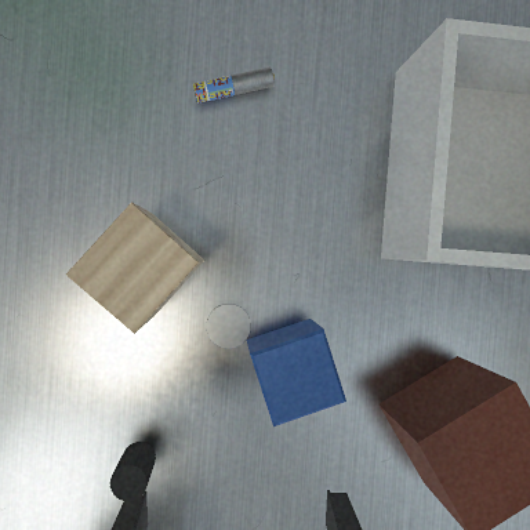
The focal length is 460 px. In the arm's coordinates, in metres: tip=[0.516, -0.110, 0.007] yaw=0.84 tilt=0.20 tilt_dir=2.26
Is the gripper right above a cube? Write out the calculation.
Cube: pixel (296, 371)
Where the gripper would land: (232, 406)
Offset right in the image ≈ 0.031 m
Offset up in the image ≈ 0.030 m
Image right, in the arm's axes = (cos(yaw), sin(yaw)) = (cos(0.84), sin(0.84)) = (0.667, 0.745)
Image up, in the arm's axes = (-sin(yaw), cos(yaw)) = (-0.745, 0.667)
Move = offset right · image right + offset up · image up = 0.031 · (0.667, 0.745) + 0.030 · (-0.745, 0.667) = (-0.002, 0.043) m
Goal = tip + move = (0.516, -0.110) + (-0.002, 0.043) = (0.514, -0.067) m
Length of the move = √((-0.002)² + 0.043²) = 0.043 m
Lined up (within 0.02 m)? 0.043 ≥ 0.02, so no
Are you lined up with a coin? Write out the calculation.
Coin: pixel (228, 326)
Where the gripper would land: (232, 406)
Offset right in the image ≈ -0.003 m
Offset up in the image ≈ 0.047 m
Image right, in the arm's axes = (cos(yaw), sin(yaw)) = (cos(0.84), sin(0.84)) = (0.667, 0.745)
Image up, in the arm's axes = (-sin(yaw), cos(yaw)) = (-0.745, 0.667)
Move = offset right · image right + offset up · image up = -0.003 · (0.667, 0.745) + 0.047 · (-0.745, 0.667) = (-0.037, 0.029) m
Goal = tip + move = (0.516, -0.110) + (-0.037, 0.029) = (0.479, -0.081) m
Length of the move = √((-0.037)² + 0.029²) = 0.047 m
Lined up (within 0.02 m)? 0.047 ≥ 0.02, so no
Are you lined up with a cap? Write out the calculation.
Cap: pixel (133, 471)
Where the gripper would land: (232, 406)
Offset right in the image ≈ -0.051 m
Offset up in the image ≈ -0.023 m
Image right, in the arm's axes = (cos(yaw), sin(yaw)) = (cos(0.84), sin(0.84)) = (0.667, 0.745)
Image up, in the arm's axes = (-sin(yaw), cos(yaw)) = (-0.745, 0.667)
Move = offset right · image right + offset up · image up = -0.051 · (0.667, 0.745) + (-0.023) · (-0.745, 0.667) = (-0.017, -0.053) m
Goal = tip + move = (0.516, -0.110) + (-0.017, -0.053) = (0.499, -0.163) m
Length of the move = √((-0.017)² + (-0.053)²) = 0.056 m
Lined up (within 0.02 m)? 0.056 ≥ 0.02, so no
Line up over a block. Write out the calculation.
Block: pixel (135, 267)
Where the gripper would land: (232, 406)
Offset right in the image ≈ -0.044 m
Offset up in the image ≈ 0.082 m
Image right, in the arm's axes = (cos(yaw), sin(yaw)) = (cos(0.84), sin(0.84)) = (0.667, 0.745)
Image up, in the arm's axes = (-sin(yaw), cos(yaw)) = (-0.745, 0.667)
Move = offset right · image right + offset up · image up = -0.044 · (0.667, 0.745) + 0.082 · (-0.745, 0.667) = (-0.090, 0.022) m
Goal = tip + move = (0.516, -0.110) + (-0.090, 0.022) = (0.426, -0.088) m
Length of the move = √((-0.090)² + 0.022²) = 0.093 m
Already lined up (within 0.02 m)? 0.093 ≥ 0.02, so no
